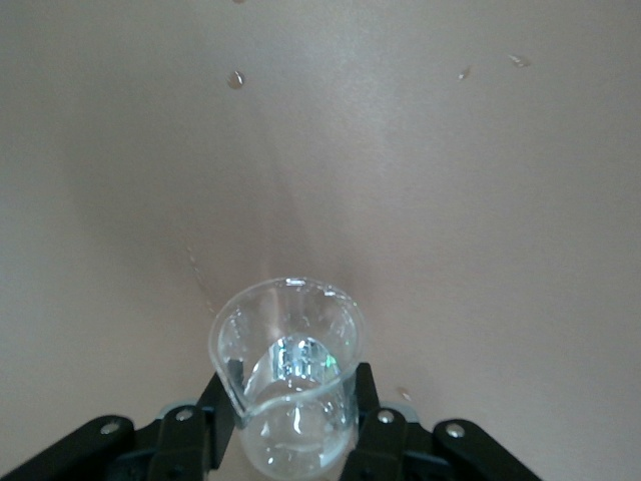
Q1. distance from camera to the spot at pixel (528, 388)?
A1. 0.189m.

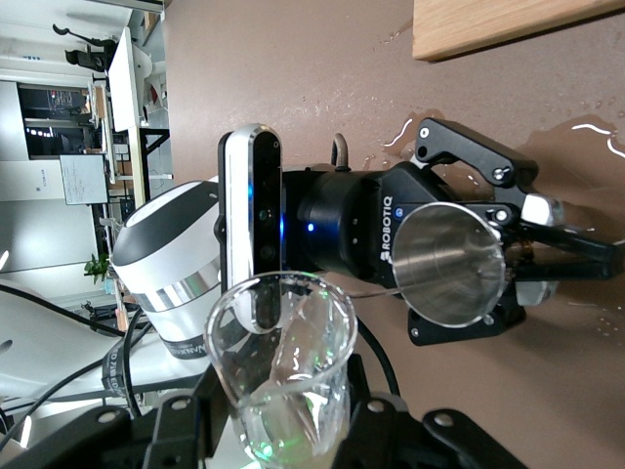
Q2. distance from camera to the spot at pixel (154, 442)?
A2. 0.096m.

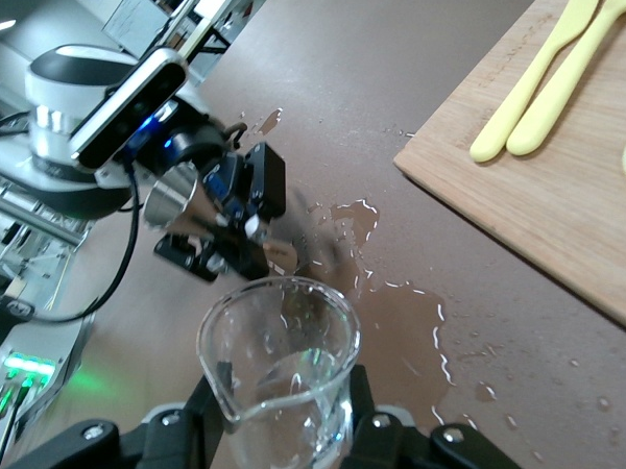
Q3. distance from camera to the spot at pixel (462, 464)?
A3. 0.096m.

